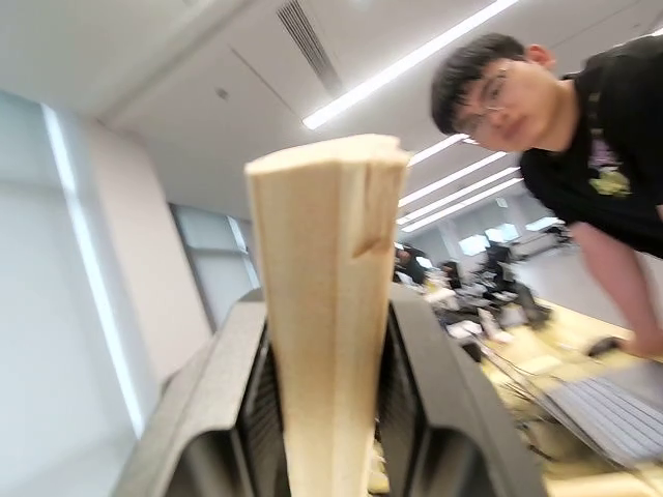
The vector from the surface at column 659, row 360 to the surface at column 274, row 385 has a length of 100 cm.
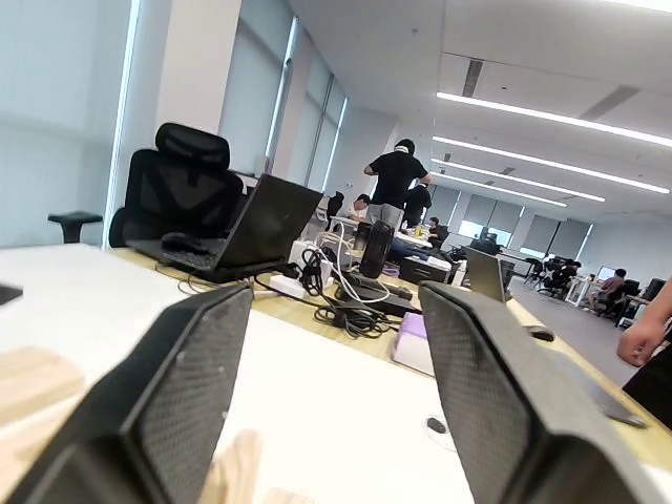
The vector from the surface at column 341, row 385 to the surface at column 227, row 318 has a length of 37 cm.
